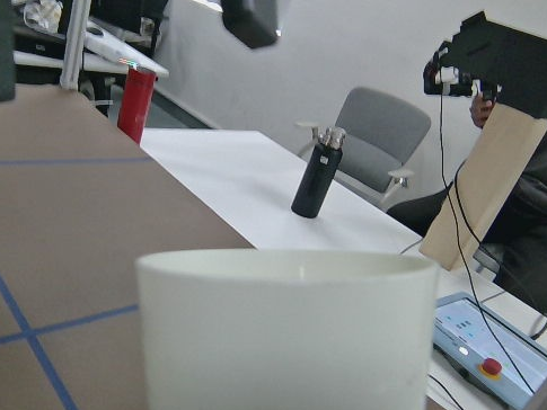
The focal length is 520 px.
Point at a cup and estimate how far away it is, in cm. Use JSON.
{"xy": [288, 357], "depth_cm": 11.1}
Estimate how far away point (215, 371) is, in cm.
11.5
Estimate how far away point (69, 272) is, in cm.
67.3
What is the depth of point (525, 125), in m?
1.11
